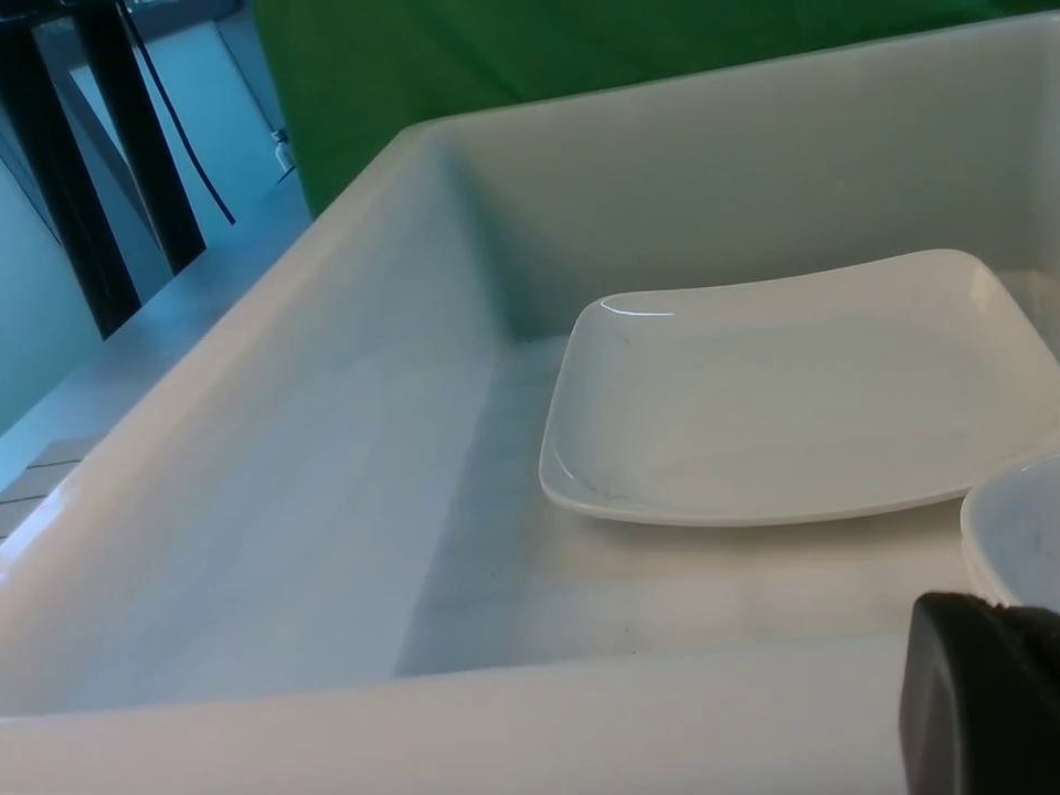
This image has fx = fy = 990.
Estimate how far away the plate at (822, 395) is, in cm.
44.0
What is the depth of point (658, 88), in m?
0.541
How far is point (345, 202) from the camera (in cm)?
45.4
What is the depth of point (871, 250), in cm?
57.0
